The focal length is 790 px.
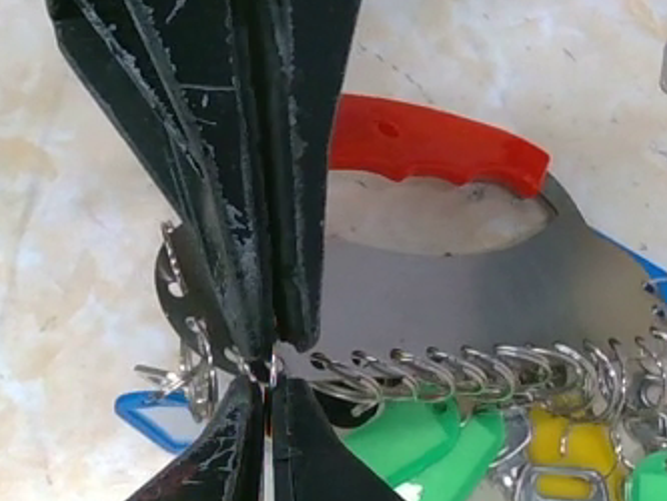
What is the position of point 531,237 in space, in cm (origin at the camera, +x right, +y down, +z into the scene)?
(5.9, -0.4, 24.0)

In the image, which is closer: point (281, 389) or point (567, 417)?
point (281, 389)

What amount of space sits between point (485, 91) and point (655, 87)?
0.057 meters

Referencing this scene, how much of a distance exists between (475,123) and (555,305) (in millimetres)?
63

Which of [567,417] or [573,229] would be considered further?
[573,229]

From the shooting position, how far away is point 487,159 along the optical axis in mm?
239

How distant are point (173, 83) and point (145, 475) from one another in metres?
0.130

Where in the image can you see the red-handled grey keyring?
(497, 273)

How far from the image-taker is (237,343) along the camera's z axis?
0.489 feet

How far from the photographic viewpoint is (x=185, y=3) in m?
0.108

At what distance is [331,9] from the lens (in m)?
0.117

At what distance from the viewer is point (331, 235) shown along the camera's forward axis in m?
0.238

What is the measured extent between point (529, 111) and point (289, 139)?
154 mm

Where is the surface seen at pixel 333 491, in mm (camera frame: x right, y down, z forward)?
(0, 28, 90)

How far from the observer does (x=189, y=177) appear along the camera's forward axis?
0.449 ft

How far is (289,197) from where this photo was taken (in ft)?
0.424

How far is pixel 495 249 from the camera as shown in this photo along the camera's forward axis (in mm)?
237
